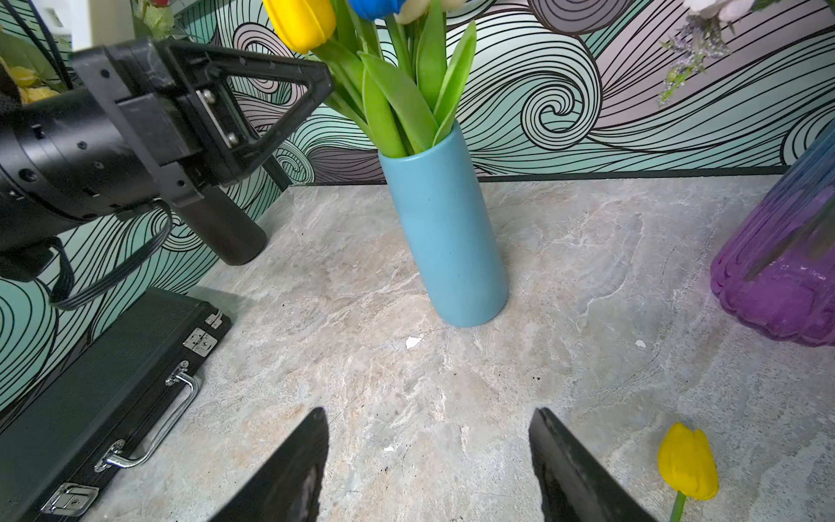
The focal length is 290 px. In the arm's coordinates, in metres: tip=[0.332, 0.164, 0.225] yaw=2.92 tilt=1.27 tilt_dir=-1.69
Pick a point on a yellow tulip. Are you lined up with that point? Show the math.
Yellow tulip: at (302, 20)
Going straight down, the gripper lands at: (506, 519)
Offset right in the image: about -0.043 m
Offset up in the image: about 0.162 m
Image right, in the arm's axes = (cos(yaw), sin(yaw)) = (cos(2.92), sin(2.92)) = (-0.976, 0.220)
Image up, in the arm's axes = (-sin(yaw), cos(yaw)) = (-0.220, -0.976)
Move = offset right * image right + offset up * image up = -0.043 * (-0.976, 0.220) + 0.162 * (-0.220, -0.976) = (0.006, -0.168) m
Goal = tip + move = (0.332, 0.164) + (0.006, -0.168) = (0.338, -0.004) m
Length of the move = sqrt(0.006^2 + (-0.168)^2) = 0.168 m
Lined up (within 0.02 m)? 0.168 >= 0.02, so no
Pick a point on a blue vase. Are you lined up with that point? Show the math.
Blue vase: at (433, 182)
Going straight down, the gripper lands at: (506, 519)
Offset right in the image: about -0.003 m
Offset up in the image: about 0.177 m
Image right, in the arm's axes = (cos(yaw), sin(yaw)) = (cos(2.92), sin(2.92)) = (-0.976, 0.220)
Image up, in the arm's axes = (-sin(yaw), cos(yaw)) = (-0.220, -0.976)
Move = offset right * image right + offset up * image up = -0.003 * (-0.976, 0.220) + 0.177 * (-0.220, -0.976) = (-0.036, -0.173) m
Goal = tip + move = (0.332, 0.164) + (-0.036, -0.173) = (0.296, -0.009) m
Length of the move = sqrt((-0.036)^2 + (-0.173)^2) = 0.177 m
Lined up (within 0.02 m)? 0.177 >= 0.02, so no
